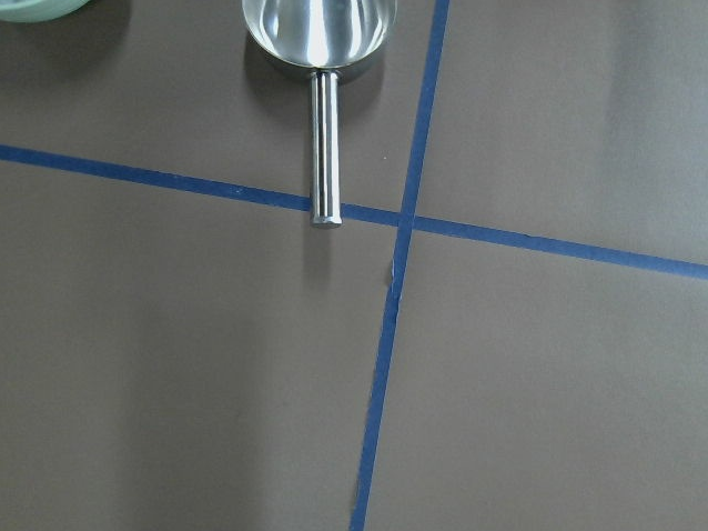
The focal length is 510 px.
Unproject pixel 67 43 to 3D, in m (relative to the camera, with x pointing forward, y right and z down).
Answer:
(0.349, -0.196, -0.151)

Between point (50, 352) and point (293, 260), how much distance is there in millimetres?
174

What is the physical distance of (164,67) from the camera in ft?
1.16

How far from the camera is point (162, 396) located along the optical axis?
35.0 centimetres

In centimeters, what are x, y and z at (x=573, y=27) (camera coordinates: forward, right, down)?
(37.5, 16.1, -17.5)

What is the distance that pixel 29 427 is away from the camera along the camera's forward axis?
1.125 ft

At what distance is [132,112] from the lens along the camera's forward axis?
0.35 m

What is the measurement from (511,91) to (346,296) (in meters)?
0.19

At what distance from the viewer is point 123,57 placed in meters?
0.35

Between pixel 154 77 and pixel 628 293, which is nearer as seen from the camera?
pixel 154 77

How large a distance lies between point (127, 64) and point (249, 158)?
0.342 feet

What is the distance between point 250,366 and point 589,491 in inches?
10.26

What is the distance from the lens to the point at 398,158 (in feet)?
1.20

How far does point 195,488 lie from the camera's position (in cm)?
35.1

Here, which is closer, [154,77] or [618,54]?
[154,77]

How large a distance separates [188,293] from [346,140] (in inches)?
6.03

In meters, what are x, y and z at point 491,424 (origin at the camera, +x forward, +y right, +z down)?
(0.366, 0.098, 0.114)

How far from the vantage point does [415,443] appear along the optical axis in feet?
1.19

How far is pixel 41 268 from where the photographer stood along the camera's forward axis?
13.59 inches

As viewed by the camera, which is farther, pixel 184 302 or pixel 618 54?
pixel 618 54

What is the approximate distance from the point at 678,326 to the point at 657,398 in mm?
55
